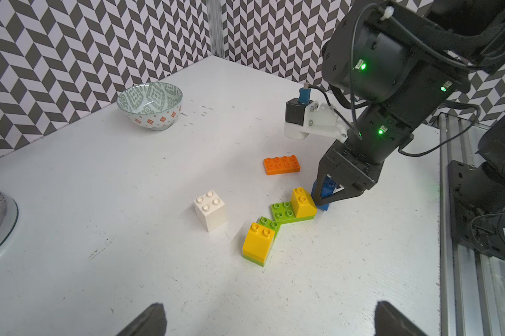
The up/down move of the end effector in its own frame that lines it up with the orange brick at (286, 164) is 5.8 centimetres down.
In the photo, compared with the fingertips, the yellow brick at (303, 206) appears higher.
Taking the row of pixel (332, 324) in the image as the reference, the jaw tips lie above it.
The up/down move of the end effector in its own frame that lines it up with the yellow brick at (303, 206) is 8.0 centimetres down.
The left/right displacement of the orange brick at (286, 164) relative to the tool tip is 5.4 centimetres to the right.
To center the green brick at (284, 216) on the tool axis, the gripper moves 4.1 centimetres to the right and 9.7 centimetres down.
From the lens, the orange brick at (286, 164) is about 38.0 centimetres away.
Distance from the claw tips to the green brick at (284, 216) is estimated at 22.6 centimetres.
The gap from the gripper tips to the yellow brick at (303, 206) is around 22.5 centimetres.
